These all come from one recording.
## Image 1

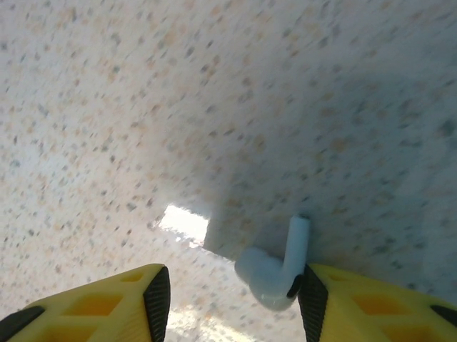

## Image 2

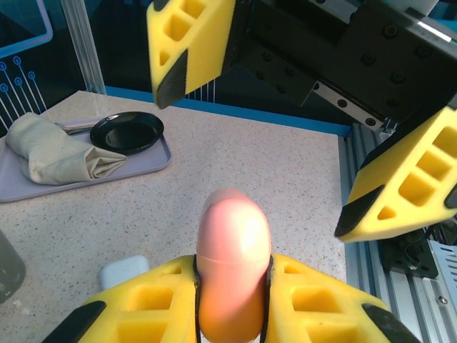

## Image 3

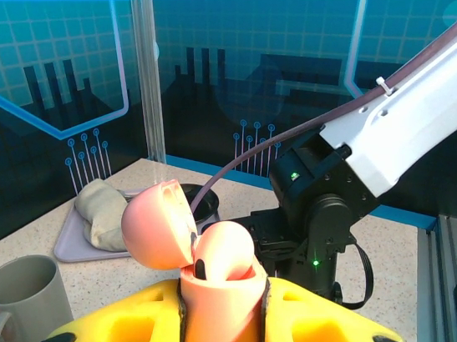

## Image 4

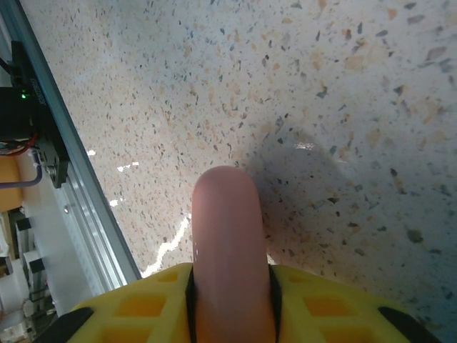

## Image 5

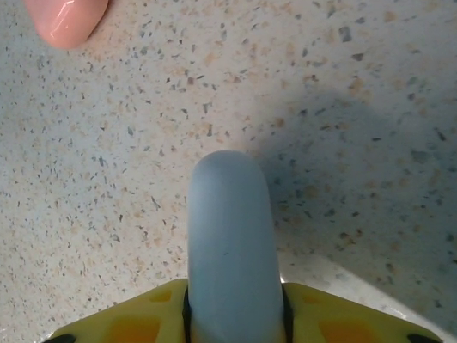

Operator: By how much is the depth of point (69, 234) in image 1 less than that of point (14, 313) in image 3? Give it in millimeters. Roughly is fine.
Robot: 203 millimeters.
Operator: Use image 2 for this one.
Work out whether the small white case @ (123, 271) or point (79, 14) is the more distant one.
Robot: Point (79, 14).
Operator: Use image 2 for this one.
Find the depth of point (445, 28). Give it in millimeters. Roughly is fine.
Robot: About 121 millimeters.
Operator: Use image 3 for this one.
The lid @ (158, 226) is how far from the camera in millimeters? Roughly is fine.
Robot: About 72 millimeters.
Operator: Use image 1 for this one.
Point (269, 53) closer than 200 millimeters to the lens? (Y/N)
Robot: Y.
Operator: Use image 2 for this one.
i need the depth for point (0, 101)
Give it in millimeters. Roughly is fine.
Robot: About 576 millimeters.
